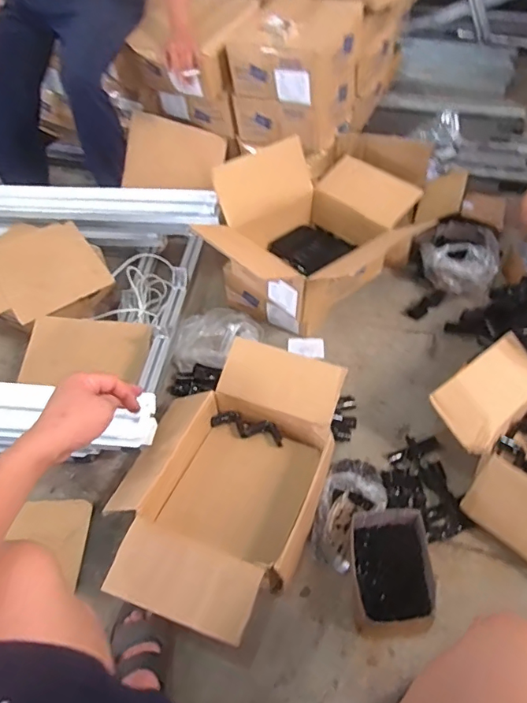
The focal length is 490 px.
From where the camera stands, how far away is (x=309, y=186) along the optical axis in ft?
4.518

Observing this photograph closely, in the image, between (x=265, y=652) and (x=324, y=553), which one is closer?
(x=265, y=652)

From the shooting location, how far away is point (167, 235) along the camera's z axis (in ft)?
5.123

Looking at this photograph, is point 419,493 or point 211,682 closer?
point 211,682

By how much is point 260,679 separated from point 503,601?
0.473m

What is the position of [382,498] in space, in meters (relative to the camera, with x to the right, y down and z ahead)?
(0.248, 0.306, 0.995)

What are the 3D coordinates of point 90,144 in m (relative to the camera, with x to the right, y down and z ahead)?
(-0.535, -0.635, 1.610)

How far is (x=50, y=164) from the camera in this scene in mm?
1950

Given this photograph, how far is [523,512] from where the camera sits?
887 millimetres

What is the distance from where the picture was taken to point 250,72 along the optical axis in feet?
4.763

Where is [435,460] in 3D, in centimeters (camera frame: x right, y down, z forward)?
(38.5, 24.6, 107.5)

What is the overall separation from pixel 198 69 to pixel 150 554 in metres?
1.262

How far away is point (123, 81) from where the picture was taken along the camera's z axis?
1697 mm

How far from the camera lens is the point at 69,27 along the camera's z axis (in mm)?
1469

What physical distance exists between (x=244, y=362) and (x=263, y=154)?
55.9cm

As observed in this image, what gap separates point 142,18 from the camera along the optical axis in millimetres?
1525

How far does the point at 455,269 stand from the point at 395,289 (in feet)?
0.616

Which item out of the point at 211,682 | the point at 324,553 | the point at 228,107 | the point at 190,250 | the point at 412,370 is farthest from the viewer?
the point at 228,107

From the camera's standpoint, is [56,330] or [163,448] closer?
[163,448]

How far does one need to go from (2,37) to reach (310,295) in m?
1.239

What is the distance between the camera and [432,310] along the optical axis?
4.558ft

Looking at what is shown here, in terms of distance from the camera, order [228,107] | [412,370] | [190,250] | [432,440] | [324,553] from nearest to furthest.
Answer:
[324,553]
[432,440]
[412,370]
[190,250]
[228,107]

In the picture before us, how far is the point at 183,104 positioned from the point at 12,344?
891 millimetres
